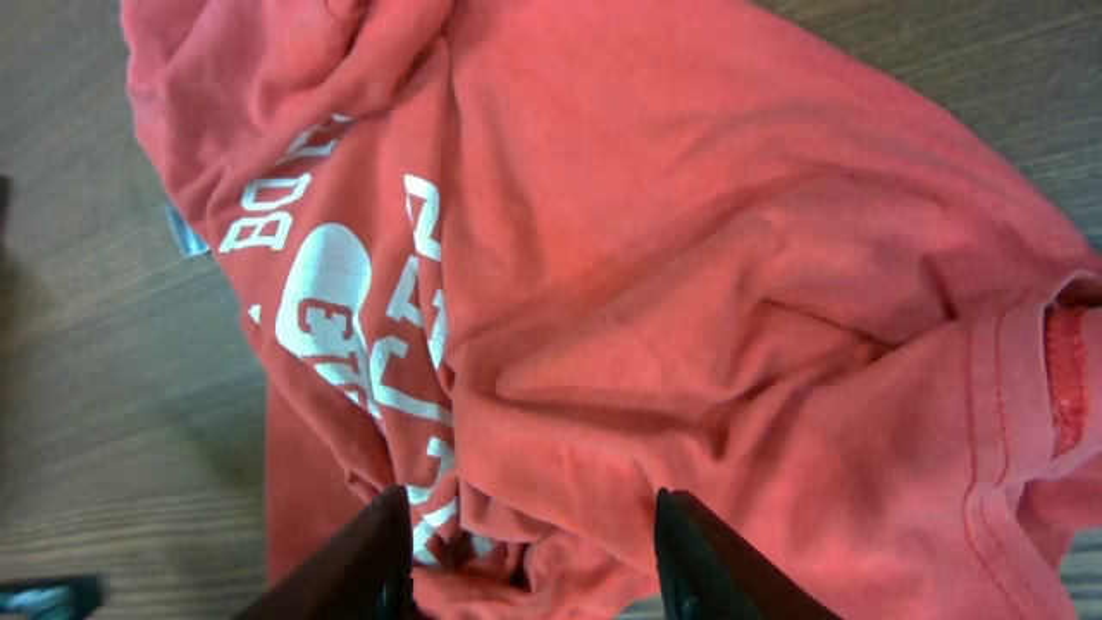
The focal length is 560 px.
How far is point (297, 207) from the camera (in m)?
0.271
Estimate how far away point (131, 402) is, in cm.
33.6
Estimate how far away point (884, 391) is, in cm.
18.7
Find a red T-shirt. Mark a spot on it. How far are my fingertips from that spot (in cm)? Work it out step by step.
Where the fingertips would meet: pixel (544, 513), depth ≈ 9.5 cm
Red T-shirt: pixel (632, 259), depth ≈ 22.7 cm
Ahead = object depth − fingertip depth = 22.7 − 9.5 = 13.2 cm
Right of the fingertips ≈ 3.5 cm
Down from the fingertips ≈ -5.5 cm
Total distance = √(ahead² + right² + down²) = √(13.2² + 3.5² + (-5.5)²) = 14.7 cm
